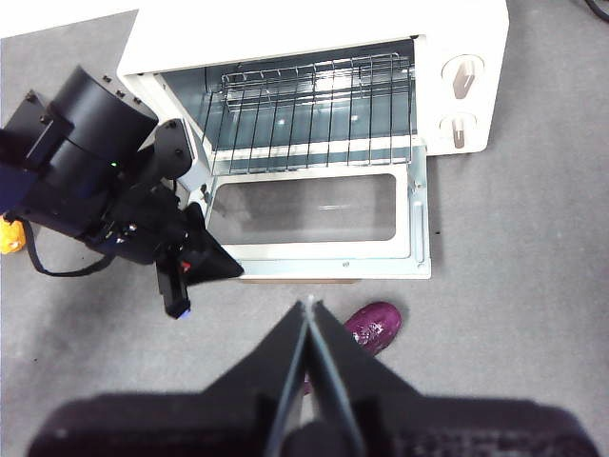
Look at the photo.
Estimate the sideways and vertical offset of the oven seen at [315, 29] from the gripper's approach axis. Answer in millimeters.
right by 3 millimeters, up by 98 millimeters
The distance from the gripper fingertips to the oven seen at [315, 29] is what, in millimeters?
328 millimeters
